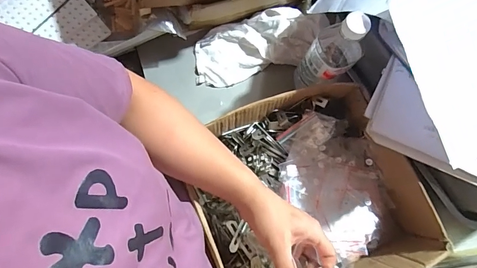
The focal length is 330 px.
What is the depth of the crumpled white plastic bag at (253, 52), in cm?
62.7
